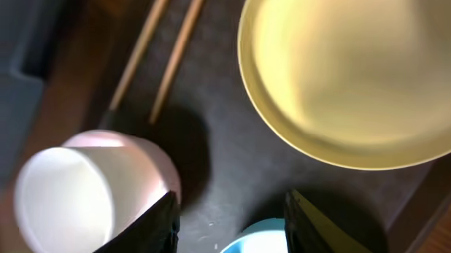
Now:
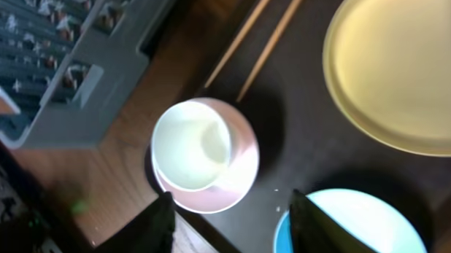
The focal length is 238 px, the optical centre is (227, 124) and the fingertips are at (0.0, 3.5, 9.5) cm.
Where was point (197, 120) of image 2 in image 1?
[78, 169]
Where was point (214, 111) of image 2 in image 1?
[89, 161]
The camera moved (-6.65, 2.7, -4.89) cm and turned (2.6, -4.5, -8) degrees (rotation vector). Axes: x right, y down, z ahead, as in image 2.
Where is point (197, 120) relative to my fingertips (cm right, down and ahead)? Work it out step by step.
Match in image 1: (78, 169)
Lens distortion: small
With the camera's turn undone = (78, 169) rotated by (-2.6, 4.5, 8) degrees = (97, 159)
Shift in x = 97 − 197 = -100 px
Pixels from centre = 97 − 227 = -130 px
Depth = (focal length × move right − pixels from centre × move ahead) ÷ shift = (238 × (-6.65) − (-130) × (-4.89)) ÷ (-100) = (-1582.7 − 635.7) ÷ (-100) = -2218.4 ÷ (-100) = 22.2 cm
Right of the camera = (x − centre x) × depth ÷ focal length = (197 − 227) × 22.2 ÷ 238 = -2.8 cm
Down from the camera = (y − centre y) × depth ÷ focal length = (120 − 124) × 22.2 ÷ 238 = -0.4 cm
Offset = (right, down, depth) − fingertips = (-2.8, -0.4, 22.2) − (0.0, 3.5, 9.5) = (-2.8, -3.9, 12.7) cm
Between the fingers? no
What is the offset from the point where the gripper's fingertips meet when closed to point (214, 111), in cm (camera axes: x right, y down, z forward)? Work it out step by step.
Match in image 1: (89, 161)
Lens distortion: small
With the camera's turn undone = (89, 161) rotated by (-2.6, 4.5, 8) degrees = (108, 153)
Shift in x = 108 − 214 = -106 px
Pixels from centre = 108 − 227 = -119 px
Depth = (focal length × move right − pixels from centre × move ahead) ÷ shift = (238 × (-6.65) − (-119) × (-4.89)) ÷ (-106) = (-1582.7 − 581.91) ÷ (-106) = -2164.61 ÷ (-106) = 20.4 cm
Right of the camera = (x − centre x) × depth ÷ focal length = (214 − 227) × 20.4 ÷ 238 = -1.1 cm
Down from the camera = (y − centre y) × depth ÷ focal length = (111 − 124) × 20.4 ÷ 238 = -1.1 cm
Offset = (right, down, depth) − fingertips = (-1.1, -1.1, 20.4) − (0.0, 3.5, 9.5) = (-1.1, -4.6, 10.9) cm
Between the fingers? no
